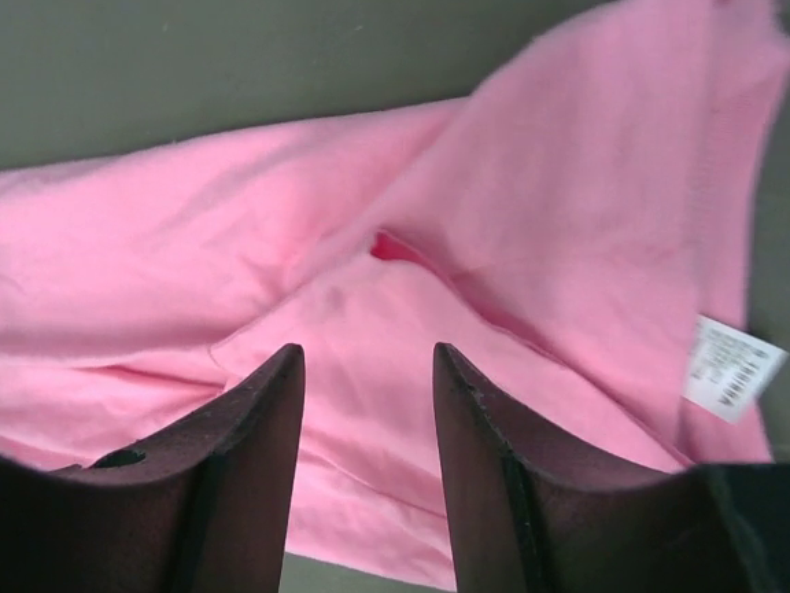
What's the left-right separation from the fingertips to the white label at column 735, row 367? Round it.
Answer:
Should be 13 cm to the right.
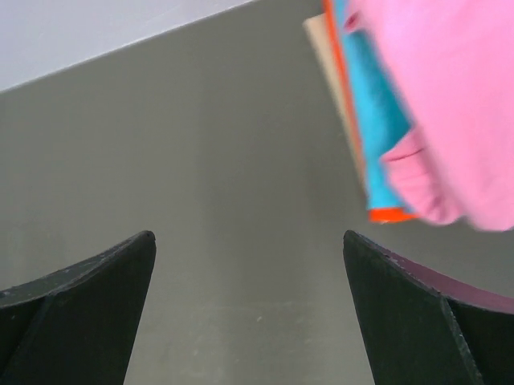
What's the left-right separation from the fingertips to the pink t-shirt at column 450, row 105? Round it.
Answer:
Should be 12 cm to the right.
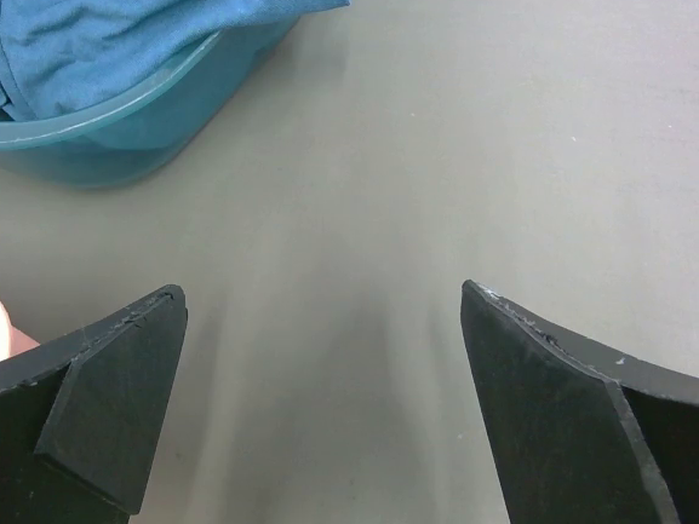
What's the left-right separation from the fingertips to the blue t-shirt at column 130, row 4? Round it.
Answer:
Should be 7 cm to the left.
